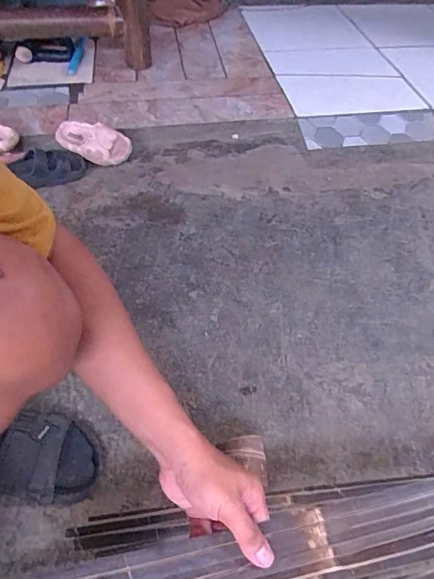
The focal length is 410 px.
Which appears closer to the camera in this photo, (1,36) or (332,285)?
(332,285)

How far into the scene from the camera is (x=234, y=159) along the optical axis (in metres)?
1.06

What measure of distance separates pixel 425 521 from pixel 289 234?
0.60 m

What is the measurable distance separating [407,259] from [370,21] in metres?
1.15

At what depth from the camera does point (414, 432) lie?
652mm

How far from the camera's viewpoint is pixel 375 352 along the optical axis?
736 mm

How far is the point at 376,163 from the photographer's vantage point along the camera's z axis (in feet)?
3.47

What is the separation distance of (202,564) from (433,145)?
3.840ft

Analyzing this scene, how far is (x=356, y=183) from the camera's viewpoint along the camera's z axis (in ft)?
3.34

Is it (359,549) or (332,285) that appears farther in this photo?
(332,285)

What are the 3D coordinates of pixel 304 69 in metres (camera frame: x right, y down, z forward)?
(0.274, -0.690, 1.277)

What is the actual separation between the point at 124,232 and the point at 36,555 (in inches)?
23.07

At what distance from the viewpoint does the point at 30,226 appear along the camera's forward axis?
321 millimetres

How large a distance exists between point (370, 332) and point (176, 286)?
37.9 cm

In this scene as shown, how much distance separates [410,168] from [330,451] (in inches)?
31.18

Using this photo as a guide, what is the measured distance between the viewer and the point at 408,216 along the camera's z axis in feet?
3.19

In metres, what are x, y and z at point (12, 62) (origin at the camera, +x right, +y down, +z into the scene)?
(-0.607, -0.674, 1.206)

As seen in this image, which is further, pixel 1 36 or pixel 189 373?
pixel 1 36

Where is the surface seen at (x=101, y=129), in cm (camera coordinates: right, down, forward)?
(-28.2, -38.9, 99.0)

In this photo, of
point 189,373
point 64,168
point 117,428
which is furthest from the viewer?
point 64,168

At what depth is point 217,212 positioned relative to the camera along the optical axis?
3.078 feet

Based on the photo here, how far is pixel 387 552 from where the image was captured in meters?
0.41

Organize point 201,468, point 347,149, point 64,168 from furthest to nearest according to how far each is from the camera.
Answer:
point 347,149 > point 64,168 > point 201,468
